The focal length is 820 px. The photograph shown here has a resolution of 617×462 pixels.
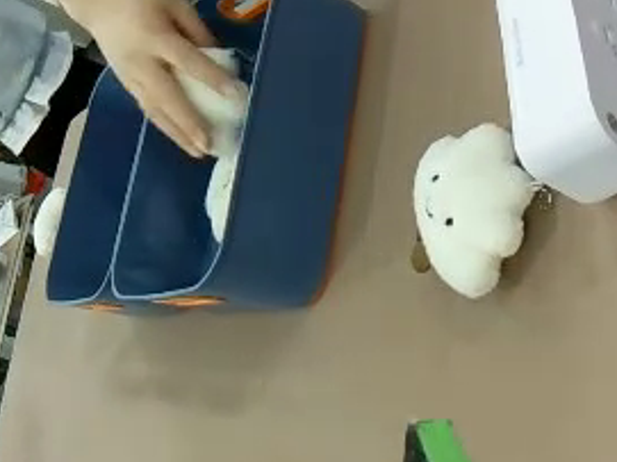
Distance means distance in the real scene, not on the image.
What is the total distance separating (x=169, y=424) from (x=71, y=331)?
34.1 centimetres

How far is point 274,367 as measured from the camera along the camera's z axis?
63.6 centimetres

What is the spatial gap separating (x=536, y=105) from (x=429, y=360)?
0.607ft

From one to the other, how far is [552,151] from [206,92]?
0.324m

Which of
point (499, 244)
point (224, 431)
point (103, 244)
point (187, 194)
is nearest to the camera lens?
point (499, 244)

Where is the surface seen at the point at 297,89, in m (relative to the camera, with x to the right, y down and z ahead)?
(-0.008, -0.103, 0.598)

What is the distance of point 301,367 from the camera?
23.87 inches

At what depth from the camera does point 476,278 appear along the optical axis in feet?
1.468

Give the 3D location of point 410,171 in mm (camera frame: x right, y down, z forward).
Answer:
(71, -40, 565)

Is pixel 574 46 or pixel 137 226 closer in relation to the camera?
pixel 574 46

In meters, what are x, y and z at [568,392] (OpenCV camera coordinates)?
(0.135, 0.083, 0.408)

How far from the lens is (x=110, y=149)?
0.916 m

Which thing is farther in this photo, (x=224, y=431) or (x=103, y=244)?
(x=103, y=244)

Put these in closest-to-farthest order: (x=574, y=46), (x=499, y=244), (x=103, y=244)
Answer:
(x=574, y=46), (x=499, y=244), (x=103, y=244)

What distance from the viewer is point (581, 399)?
1.316 ft

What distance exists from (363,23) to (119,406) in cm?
47.5

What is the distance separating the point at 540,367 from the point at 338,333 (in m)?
0.184

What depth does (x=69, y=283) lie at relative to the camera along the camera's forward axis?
2.866 feet

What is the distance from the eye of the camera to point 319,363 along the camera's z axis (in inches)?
23.24

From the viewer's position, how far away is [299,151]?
1.951 feet

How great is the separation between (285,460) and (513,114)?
1.042 ft

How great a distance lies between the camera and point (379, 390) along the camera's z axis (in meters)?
0.529

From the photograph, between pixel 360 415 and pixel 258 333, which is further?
pixel 258 333
